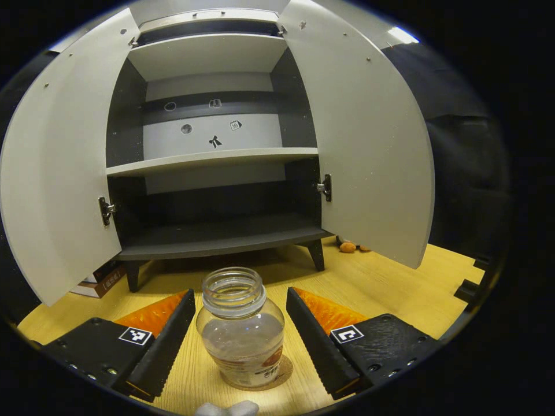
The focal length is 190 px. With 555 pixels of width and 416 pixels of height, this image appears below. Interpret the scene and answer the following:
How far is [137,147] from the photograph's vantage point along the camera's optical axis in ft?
1.30

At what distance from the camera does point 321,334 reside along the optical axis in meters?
0.08

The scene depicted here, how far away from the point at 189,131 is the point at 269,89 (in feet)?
1.12

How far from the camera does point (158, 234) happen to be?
15.00 inches

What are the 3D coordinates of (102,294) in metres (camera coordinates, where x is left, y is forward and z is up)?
(0.397, 0.237, -0.241)

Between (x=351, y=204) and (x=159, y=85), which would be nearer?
(x=351, y=204)

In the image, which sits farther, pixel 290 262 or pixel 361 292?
pixel 290 262

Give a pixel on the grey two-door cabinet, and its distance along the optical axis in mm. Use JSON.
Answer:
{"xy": [218, 155], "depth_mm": 292}

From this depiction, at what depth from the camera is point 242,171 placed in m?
0.54

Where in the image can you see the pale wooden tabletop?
(392, 289)

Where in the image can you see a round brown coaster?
[282,370]

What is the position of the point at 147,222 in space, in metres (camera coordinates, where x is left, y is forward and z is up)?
(0.376, 0.442, -0.049)

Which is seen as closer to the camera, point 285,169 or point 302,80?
point 302,80

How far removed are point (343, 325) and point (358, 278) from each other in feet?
1.13

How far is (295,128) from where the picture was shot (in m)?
0.47

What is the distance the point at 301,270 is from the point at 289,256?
8.5 cm

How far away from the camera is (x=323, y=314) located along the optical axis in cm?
10.1

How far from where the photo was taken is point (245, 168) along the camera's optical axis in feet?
1.79

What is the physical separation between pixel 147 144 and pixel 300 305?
62.4 centimetres

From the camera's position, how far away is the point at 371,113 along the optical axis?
0.21 meters
